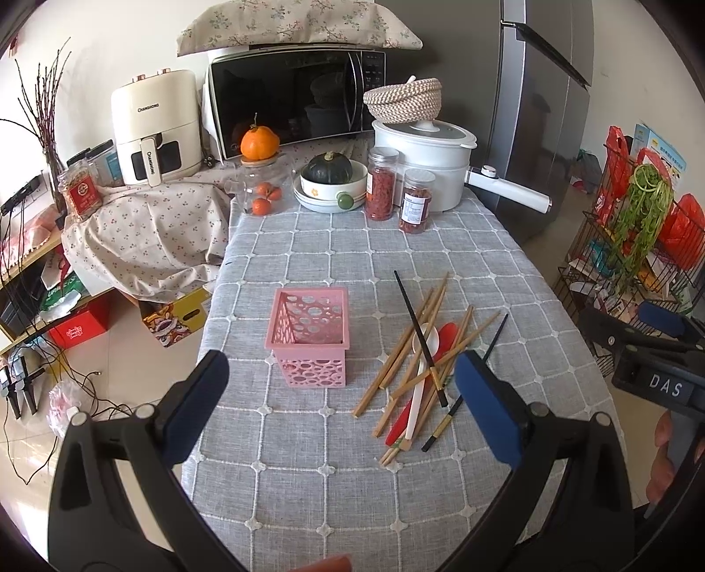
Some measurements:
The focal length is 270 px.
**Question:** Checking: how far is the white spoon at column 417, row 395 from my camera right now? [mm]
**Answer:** Looks like 271 mm.

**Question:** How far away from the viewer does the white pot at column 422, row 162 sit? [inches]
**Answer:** About 18.6 in from the camera.

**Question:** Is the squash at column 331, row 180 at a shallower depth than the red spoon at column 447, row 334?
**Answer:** No.

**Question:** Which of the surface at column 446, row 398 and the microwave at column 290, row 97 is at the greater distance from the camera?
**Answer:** The microwave at column 290, row 97 is more distant.

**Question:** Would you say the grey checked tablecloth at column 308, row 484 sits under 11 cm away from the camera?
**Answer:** No.

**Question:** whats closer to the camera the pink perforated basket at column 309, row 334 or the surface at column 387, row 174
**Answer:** The pink perforated basket at column 309, row 334 is nearer the lens.

